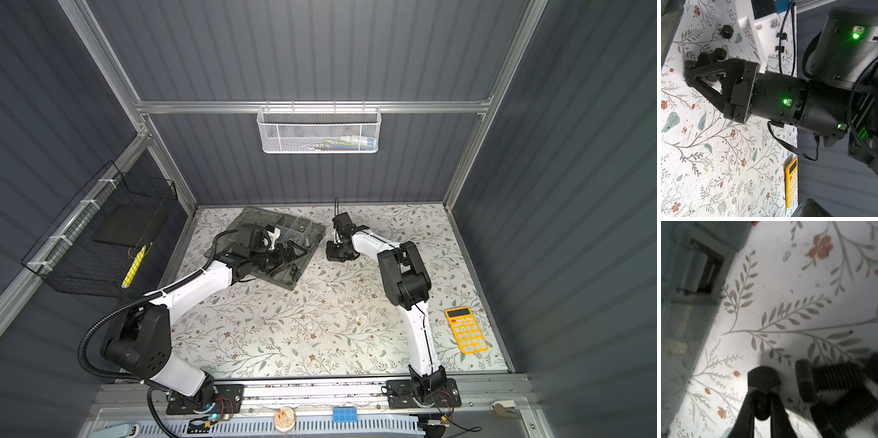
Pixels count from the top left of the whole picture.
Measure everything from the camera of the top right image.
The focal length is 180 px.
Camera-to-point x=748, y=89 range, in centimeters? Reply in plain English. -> The camera is 19 cm from point x=748, y=89.
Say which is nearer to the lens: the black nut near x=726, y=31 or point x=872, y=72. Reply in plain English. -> Point x=872, y=72 is nearer.
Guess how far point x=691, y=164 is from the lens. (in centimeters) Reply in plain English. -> 25 cm from the camera.
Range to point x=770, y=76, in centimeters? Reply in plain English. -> Approximately 22 cm.
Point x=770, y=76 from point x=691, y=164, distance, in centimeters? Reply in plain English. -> It's about 17 cm.
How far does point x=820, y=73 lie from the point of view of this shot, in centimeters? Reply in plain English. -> That's 20 cm.
